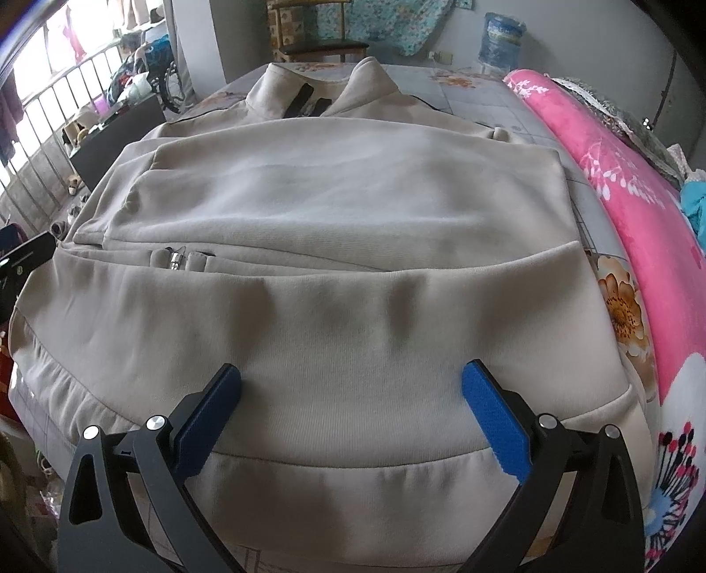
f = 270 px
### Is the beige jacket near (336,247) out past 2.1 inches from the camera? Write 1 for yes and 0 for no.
1

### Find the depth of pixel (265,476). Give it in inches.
3.4 inches

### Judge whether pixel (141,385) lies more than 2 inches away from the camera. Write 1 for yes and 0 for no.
1

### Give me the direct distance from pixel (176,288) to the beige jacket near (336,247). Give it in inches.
3.3 inches

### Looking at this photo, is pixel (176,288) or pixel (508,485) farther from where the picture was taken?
pixel (176,288)

